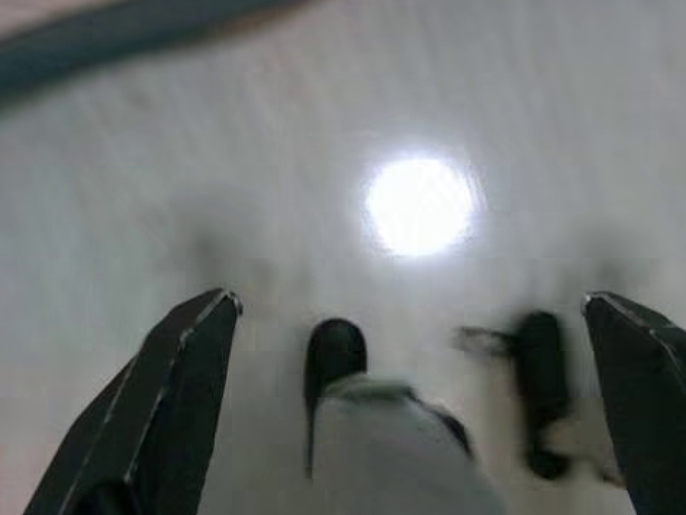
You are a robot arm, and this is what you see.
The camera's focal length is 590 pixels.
What's the spatial distance between the spot at column 155, row 369 and the spot at column 358, row 93 in meters? Number only. Answer: 0.599
Tell me if the spot at column 155, row 369 is beyond 0.03 m from the camera. (yes/no) Answer: Yes.
Could you work out the distance between the spot at column 373, row 312 and the spot at column 92, row 158 in meters? Number only. Answer: 0.350
Checking: how far is the spot at column 358, row 93 from my camera right now in meters? Number only. Answer: 0.645
Which is the more faraway one, the spot at column 92, row 158 or the spot at column 132, row 460? Answer: spot at column 92, row 158
